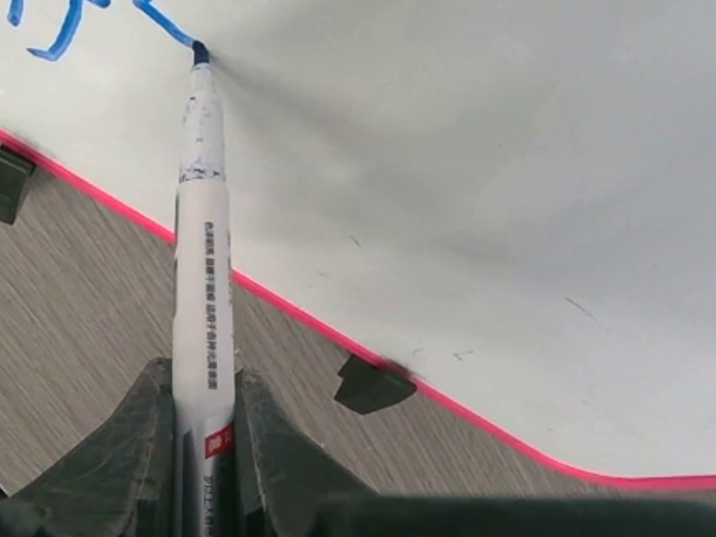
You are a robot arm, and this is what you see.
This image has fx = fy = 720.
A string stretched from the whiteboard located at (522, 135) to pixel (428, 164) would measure 2.2 centimetres.
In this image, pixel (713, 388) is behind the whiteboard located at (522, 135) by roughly 5.0 centimetres.
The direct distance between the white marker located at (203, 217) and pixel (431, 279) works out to 8.2 centimetres.
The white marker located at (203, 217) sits 12.4 centimetres from the camera.
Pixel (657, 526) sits 3.7 centimetres from the camera.
